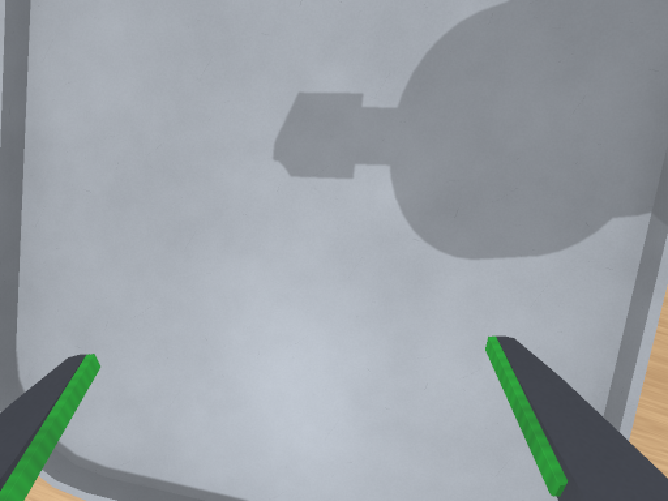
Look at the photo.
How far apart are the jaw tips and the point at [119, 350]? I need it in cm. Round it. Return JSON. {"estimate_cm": 15}
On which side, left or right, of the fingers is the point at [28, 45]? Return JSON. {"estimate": "left"}
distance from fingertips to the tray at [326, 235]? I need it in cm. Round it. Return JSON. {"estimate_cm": 9}
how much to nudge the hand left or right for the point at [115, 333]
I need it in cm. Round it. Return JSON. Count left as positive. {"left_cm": 10}
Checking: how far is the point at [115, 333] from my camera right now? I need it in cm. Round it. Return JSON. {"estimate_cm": 20}
